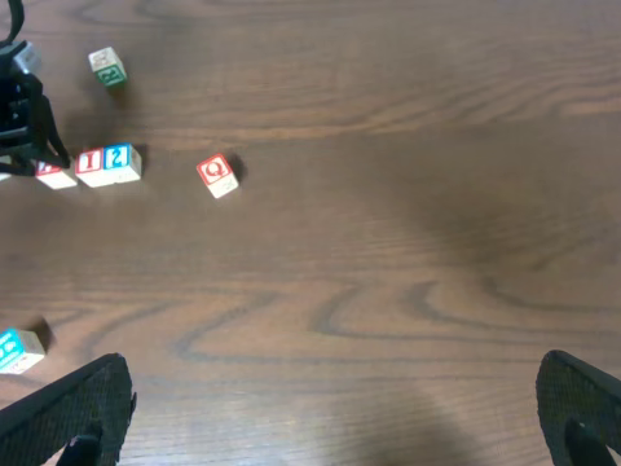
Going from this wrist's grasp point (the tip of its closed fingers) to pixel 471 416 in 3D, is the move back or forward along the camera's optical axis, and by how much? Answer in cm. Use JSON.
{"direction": "forward", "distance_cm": 27.5}

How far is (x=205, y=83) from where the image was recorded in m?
0.531

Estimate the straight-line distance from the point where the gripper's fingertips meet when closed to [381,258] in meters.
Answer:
0.342

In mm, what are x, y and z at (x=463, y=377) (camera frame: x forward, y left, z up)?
(382, -142, -133)

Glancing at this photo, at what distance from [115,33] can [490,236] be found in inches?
21.65

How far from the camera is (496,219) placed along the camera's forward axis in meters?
0.432

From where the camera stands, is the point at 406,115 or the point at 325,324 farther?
the point at 406,115

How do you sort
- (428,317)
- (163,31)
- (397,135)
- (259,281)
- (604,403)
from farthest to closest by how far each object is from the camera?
(163,31) > (397,135) > (259,281) > (428,317) > (604,403)

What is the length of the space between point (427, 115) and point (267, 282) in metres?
0.266

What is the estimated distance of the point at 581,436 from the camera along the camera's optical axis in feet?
0.249

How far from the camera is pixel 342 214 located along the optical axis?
0.451 m

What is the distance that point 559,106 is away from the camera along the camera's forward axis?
0.474 metres

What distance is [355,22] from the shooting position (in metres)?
0.546

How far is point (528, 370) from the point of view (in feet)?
1.240

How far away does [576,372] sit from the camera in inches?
3.07

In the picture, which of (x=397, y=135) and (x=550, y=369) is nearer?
(x=550, y=369)

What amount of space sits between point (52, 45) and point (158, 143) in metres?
0.236

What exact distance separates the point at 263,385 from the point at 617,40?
1.907 ft

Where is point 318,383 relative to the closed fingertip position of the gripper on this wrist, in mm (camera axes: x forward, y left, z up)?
(298, -5, -106)

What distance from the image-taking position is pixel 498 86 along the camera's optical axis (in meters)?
0.492

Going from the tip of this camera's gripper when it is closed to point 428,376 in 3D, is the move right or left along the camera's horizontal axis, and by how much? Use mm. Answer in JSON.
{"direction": "right", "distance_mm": 107}

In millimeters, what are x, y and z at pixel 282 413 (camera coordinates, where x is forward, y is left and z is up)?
(386, 25, -166)

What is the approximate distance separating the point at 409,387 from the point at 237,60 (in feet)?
1.437

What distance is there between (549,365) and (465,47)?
20.62 inches

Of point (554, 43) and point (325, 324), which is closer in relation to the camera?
point (325, 324)

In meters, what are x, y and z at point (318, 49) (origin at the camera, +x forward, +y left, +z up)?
(0.535, -0.011, 0.235)

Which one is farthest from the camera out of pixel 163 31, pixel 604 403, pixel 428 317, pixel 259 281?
pixel 163 31
